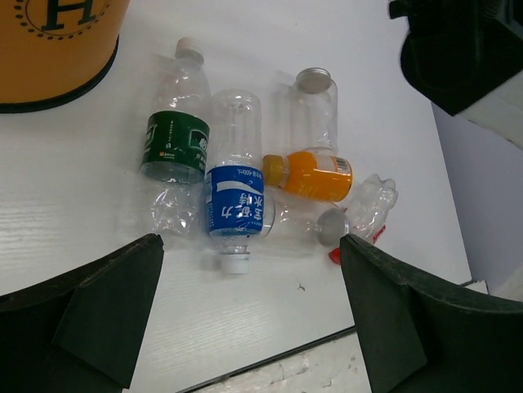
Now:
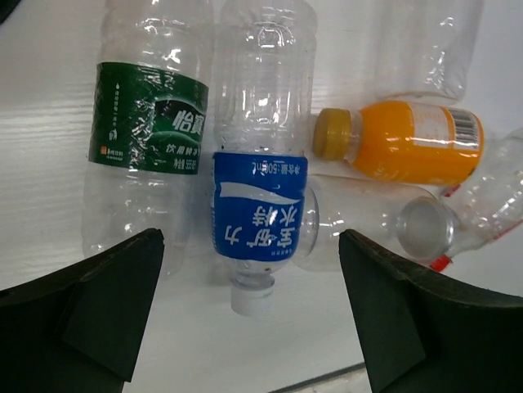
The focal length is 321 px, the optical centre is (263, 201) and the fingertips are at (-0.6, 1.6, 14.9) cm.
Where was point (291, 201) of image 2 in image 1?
[259, 193]
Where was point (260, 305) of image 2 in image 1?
[242, 265]
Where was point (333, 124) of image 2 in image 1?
[273, 162]
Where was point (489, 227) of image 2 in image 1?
[367, 230]
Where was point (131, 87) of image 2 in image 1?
[180, 122]
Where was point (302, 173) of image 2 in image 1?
[262, 180]
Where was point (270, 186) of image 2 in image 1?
[247, 181]
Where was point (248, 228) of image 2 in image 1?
[236, 206]
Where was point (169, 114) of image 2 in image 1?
[197, 138]
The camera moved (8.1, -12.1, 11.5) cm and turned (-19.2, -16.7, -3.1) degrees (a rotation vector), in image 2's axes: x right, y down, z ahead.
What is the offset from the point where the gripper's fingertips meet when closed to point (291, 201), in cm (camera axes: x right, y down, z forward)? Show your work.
In image 1: (259, 193)
Lens distortion: small
Corrected for the turn = (259, 193) rotated by (19.2, 16.7, 3.1) degrees = (363, 79)
Disparity in y = 79 − 201 = -122 px
Pixels from centre = 79 − 201 = -122 px
Depth = (focal length × move down − pixels from centre × move ahead) ÷ disparity = (321 × (-12.1) − (-122) × 11.5) ÷ (-122) = (-3884.1 − (-1403)) ÷ (-122) = -2481.1 ÷ (-122) = 20.3 cm
Right of the camera = (x − centre x) × depth ÷ focal length = (291 − 263) × 20.3 ÷ 321 = 1.8 cm
Down from the camera = (y − centre y) × depth ÷ focal length = (201 − 201) × 20.3 ÷ 321 = 0.0 cm
Offset = (right, down, depth) − fingertips = (1.8, 0.0, 20.3) − (-0.6, 1.6, 14.9) = (2.4, -1.6, 5.4) cm
Would the fingertips close on that exact spot? no
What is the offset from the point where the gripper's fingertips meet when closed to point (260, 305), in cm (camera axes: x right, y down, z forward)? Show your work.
In image 1: (242, 265)
Lens distortion: small
Corrected for the turn = (242, 265) rotated by (19.2, 16.7, 3.1) degrees = (337, 157)
Disparity in y = 157 − 305 = -148 px
Pixels from centre = 157 − 201 = -44 px
Depth = (focal length × move down − pixels from centre × move ahead) ÷ disparity = (321 × (-12.1) − (-44) × 11.5) ÷ (-148) = (-3884.1 − (-506)) ÷ (-148) = -3378.1 ÷ (-148) = 22.8 cm
Right of the camera = (x − centre x) × depth ÷ focal length = (260 − 263) × 22.8 ÷ 321 = -0.2 cm
Down from the camera = (y − centre y) × depth ÷ focal length = (305 − 201) × 22.8 ÷ 321 = 7.4 cm
Offset = (right, down, depth) − fingertips = (-0.2, 7.4, 22.8) − (-0.6, 1.6, 14.9) = (0.4, 5.8, 7.9) cm
Would the fingertips close on that exact spot? no
